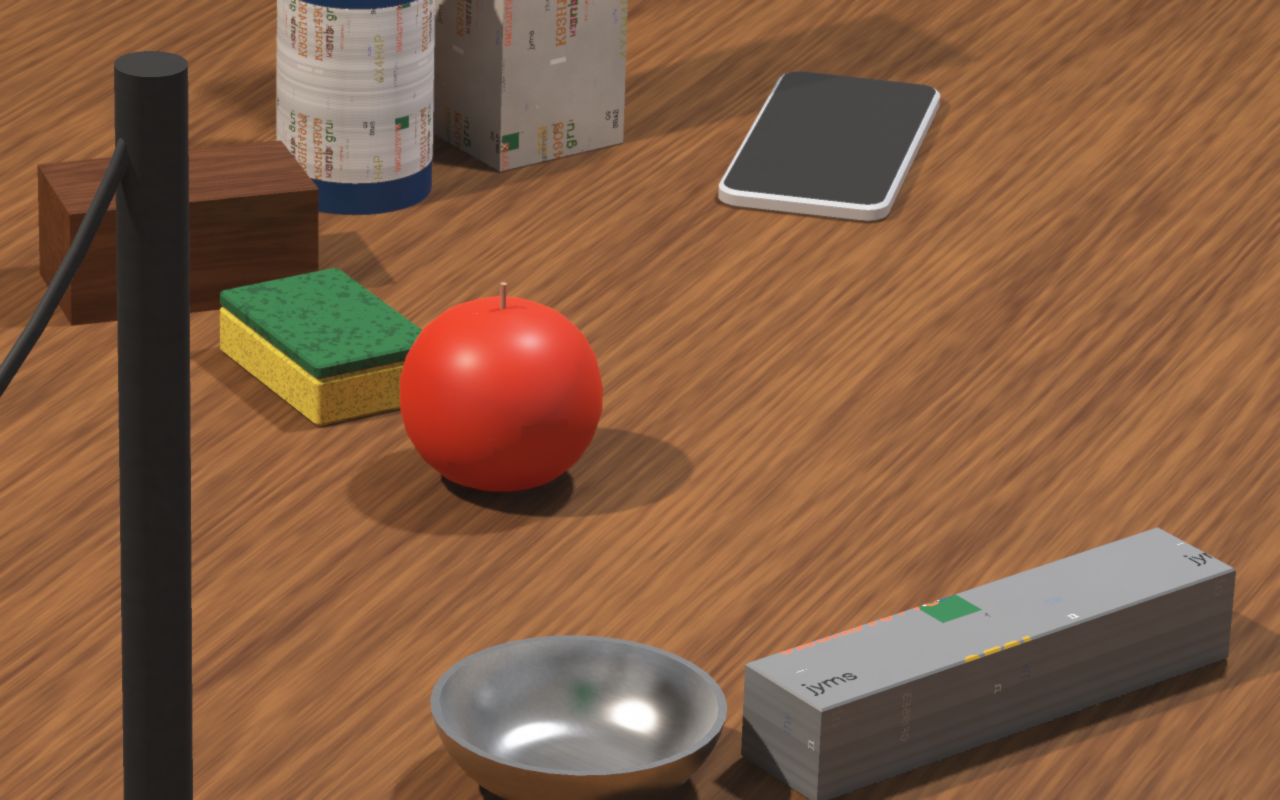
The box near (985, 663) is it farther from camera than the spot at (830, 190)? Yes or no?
no

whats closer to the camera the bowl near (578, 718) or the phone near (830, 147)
bowl

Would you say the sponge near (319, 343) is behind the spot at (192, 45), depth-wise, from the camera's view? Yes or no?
no

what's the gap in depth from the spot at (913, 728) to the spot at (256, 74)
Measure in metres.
0.60

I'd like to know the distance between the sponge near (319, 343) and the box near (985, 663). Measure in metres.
0.37

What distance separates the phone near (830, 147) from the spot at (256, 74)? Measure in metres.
0.28

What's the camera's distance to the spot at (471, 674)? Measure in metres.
1.69

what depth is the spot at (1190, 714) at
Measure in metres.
1.74

